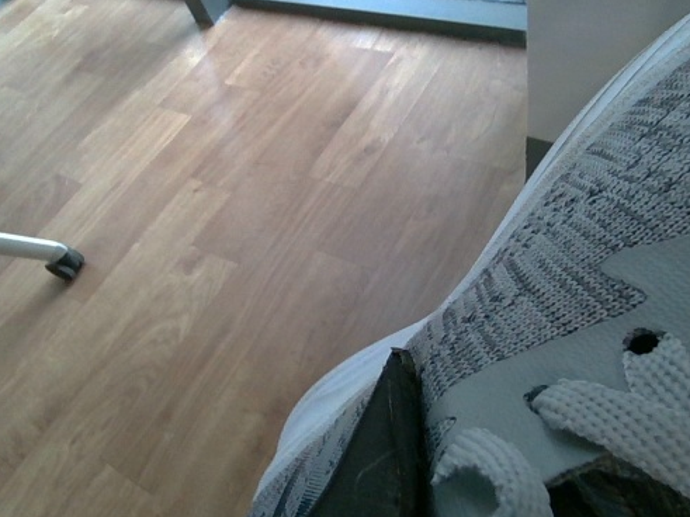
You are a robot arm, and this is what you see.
Q1. Which one is more distant from the lens: the spot at <155, 263> or the grey knit sneaker at <647, 181>?
A1. the spot at <155, 263>

Q2. Could you check if the spot at <382, 399> is closer to the camera than 3.8 centimeters? Reply YES or NO.
A2. NO

Q3. Which one is closer to the lens, the spot at <127, 246> or the spot at <92, 475>, in this image?
A3. the spot at <92, 475>

Q4. Who's closer to the camera, the spot at <207, 215> or the spot at <666, 152>?
A4. the spot at <666, 152>

Q5. Between the spot at <666, 152> and the grey knit sneaker at <647, 181>, how far is it? Give it in cm.
A5. approx. 0.6 centimeters

